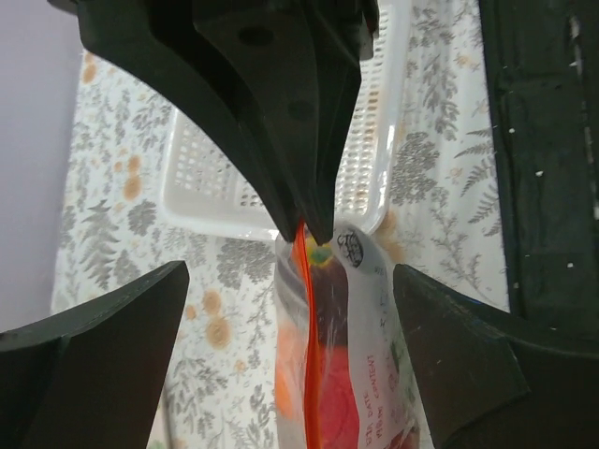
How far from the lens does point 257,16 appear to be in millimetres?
76

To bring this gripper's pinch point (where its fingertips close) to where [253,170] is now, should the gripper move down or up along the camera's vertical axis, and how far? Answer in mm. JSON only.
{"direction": "up", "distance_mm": 40}

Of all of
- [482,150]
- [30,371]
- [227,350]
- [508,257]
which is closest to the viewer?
[30,371]

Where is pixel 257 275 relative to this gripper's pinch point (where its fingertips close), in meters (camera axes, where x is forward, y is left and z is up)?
(0.318, 0.042, -0.042)

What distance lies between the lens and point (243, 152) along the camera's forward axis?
0.431ft

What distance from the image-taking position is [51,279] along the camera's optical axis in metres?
0.663

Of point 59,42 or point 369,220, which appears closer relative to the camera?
point 369,220

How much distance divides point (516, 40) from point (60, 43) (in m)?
0.779

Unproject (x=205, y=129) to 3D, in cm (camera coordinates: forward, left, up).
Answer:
(12.4, 2.9, 3.3)

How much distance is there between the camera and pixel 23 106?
640 mm

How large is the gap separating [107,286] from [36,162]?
0.278 metres

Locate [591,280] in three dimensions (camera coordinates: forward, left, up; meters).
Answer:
(0.320, -0.265, -0.046)

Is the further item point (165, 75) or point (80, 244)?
point (80, 244)

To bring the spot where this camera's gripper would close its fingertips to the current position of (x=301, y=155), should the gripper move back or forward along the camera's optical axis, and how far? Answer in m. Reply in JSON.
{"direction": "back", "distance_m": 0.021}

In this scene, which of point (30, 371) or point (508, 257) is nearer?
point (30, 371)

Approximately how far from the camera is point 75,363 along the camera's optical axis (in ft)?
0.242

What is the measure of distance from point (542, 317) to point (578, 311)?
0.092 feet

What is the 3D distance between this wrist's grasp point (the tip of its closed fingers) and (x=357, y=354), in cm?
6.5

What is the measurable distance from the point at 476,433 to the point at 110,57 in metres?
0.124

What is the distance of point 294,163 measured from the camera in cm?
13.1

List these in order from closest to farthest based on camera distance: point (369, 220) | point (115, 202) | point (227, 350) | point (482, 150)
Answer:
point (369, 220), point (482, 150), point (227, 350), point (115, 202)

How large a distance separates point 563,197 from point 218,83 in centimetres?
36.1

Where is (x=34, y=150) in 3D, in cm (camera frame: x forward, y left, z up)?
(65.2, 46.3, 14.0)

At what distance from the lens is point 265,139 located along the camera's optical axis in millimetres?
129

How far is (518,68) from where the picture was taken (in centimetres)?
37.4

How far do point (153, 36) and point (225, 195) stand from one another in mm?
433

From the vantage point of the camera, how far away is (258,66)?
9.4 cm
